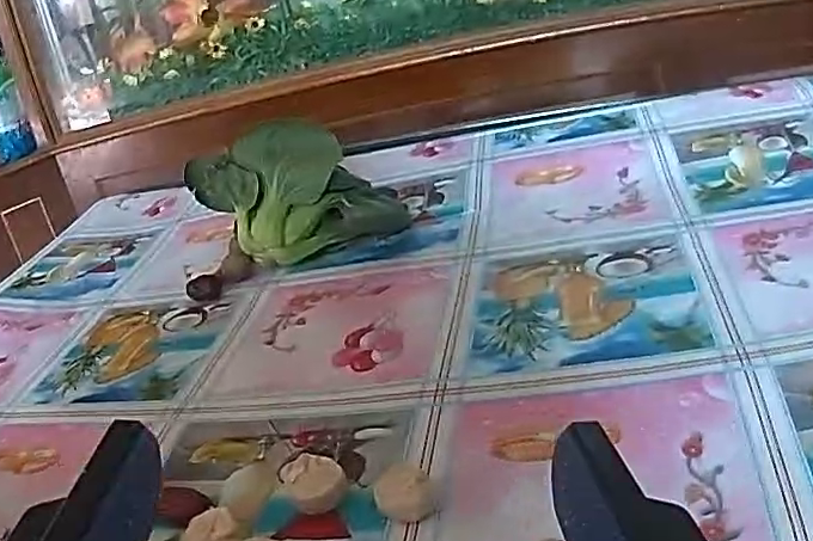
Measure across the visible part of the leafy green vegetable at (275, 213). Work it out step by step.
Physical span ≈ 9.3 cm
Edges: (239, 245), (341, 156)
Apparent span = sqrt((341 - 239)^2 + (245 - 156)^2) = 135 px
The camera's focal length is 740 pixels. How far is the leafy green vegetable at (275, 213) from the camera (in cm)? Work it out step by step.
Depth = focal length * physical span / apparent span = 740 * 9.3 / 135 = 51.0 cm
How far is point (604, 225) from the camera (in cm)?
44.2
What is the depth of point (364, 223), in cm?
47.2
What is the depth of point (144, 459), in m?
0.10
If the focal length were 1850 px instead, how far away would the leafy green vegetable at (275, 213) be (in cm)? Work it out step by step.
Depth = focal length * physical span / apparent span = 1850 * 9.3 / 135 = 127.4 cm
